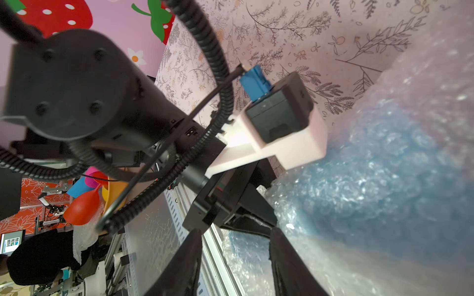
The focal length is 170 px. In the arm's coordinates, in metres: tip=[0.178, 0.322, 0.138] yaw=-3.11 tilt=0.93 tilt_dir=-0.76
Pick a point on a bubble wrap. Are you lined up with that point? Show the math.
Bubble wrap: at (374, 210)
Going straight down, the gripper lands at: (278, 221)
Gap right in the picture: about 0.061 m
Gap up in the picture: about 0.019 m
Picture right, in the arm's axes = (cos(yaw), sin(yaw)) = (cos(-3.11), sin(-3.11)) = (-1.000, -0.032)
Picture up, in the arm's axes = (-sin(yaw), cos(yaw)) = (0.032, -1.000)
Move = gap right * picture right + gap up * picture up = 0.061 * (-1.000, -0.032) + 0.019 * (0.032, -1.000) = (-0.060, -0.021) m
New position = tip + move = (0.178, 0.322) + (-0.060, -0.021) = (0.118, 0.301) m
Distance to move = sqrt((-0.060)^2 + (-0.021)^2) = 0.064 m
Lined up (within 0.02 m)? 0.064 >= 0.02, so no
